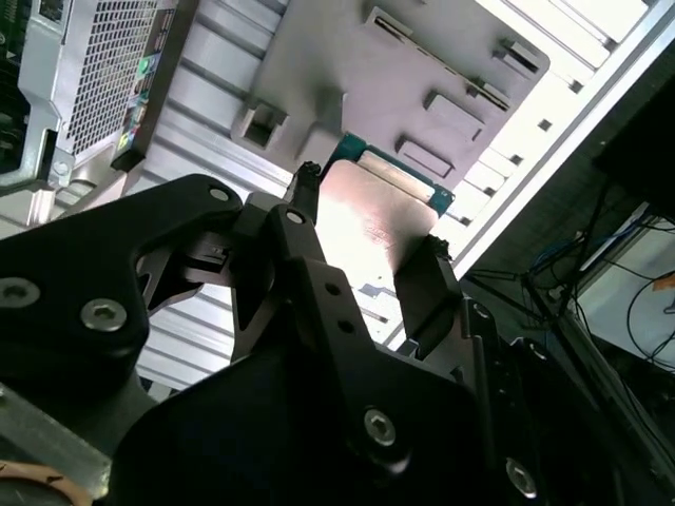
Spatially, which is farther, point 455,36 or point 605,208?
point 605,208

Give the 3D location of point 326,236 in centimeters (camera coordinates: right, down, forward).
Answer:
(-0.3, -0.5, 14.8)

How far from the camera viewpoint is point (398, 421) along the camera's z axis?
0.213 feet

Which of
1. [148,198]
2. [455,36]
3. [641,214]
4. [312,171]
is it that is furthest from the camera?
[641,214]

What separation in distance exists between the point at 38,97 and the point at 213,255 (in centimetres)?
19.1

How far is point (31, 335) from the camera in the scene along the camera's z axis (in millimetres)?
56

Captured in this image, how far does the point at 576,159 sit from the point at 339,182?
53.58 inches

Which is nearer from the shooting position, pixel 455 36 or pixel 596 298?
pixel 455 36

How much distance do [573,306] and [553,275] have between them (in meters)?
0.195

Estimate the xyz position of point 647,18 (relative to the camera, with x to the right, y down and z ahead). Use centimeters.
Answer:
(25.9, -19.4, 34.5)

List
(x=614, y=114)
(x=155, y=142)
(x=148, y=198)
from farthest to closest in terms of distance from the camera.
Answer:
(x=614, y=114) > (x=155, y=142) > (x=148, y=198)

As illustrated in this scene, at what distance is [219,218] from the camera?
100mm

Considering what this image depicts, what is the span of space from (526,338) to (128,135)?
14.43 inches

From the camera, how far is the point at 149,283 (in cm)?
8.9

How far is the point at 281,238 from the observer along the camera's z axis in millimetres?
98

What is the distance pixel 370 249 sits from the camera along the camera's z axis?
155 millimetres

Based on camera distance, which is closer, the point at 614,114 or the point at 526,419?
the point at 526,419

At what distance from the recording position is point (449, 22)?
13.48 inches

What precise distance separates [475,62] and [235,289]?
0.333 metres

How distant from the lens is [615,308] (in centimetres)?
139.9

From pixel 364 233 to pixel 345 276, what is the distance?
6.0cm

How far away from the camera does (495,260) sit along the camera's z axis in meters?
1.463

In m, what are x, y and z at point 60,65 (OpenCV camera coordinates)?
(-0.141, -0.095, 0.212)
